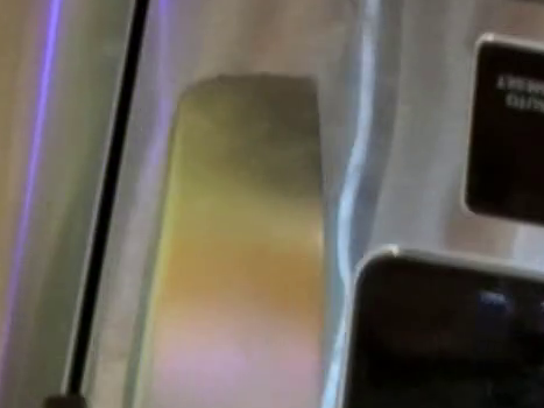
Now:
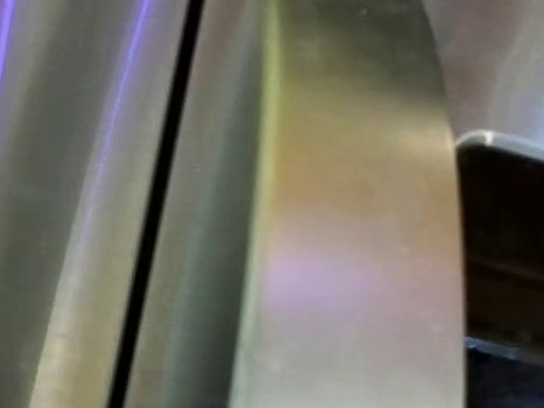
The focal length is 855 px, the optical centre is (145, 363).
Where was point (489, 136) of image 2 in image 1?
[397, 249]
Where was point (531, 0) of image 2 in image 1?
[442, 108]
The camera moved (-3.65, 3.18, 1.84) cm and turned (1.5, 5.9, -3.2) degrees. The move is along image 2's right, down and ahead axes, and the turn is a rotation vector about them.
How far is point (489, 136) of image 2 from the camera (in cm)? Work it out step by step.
Match in image 1: (397, 249)
Lens distortion: small
Without the rotation = (397, 249) rotated by (-1.5, -5.9, 3.2) degrees = (308, 286)
Shift in x = 308 - 489 = -181 px
Pixels from centre = 308 - 145 = 163 px
Depth = (focal length × move right - pixels from centre × move ahead) / shift = (855 × (-3.65) - 163 × 1.84) / (-181) = (-3120.75 - 299.92) / (-181) = -3420.67 / (-181) = 18.9 cm
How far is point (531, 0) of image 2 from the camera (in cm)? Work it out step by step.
Match in image 1: (442, 108)
Lens distortion: small
Without the rotation = (442, 108) rotated by (-1.5, -5.9, 3.2) degrees = (357, 153)
Shift in x = 357 - 531 = -174 px
Pixels from centre = 357 - 145 = 212 px
Depth = (focal length × move right - pixels from centre × move ahead) / shift = (855 × (-3.65) - 212 × 1.84) / (-174) = (-3120.75 - 390.08) / (-174) = -3510.83 / (-174) = 20.2 cm
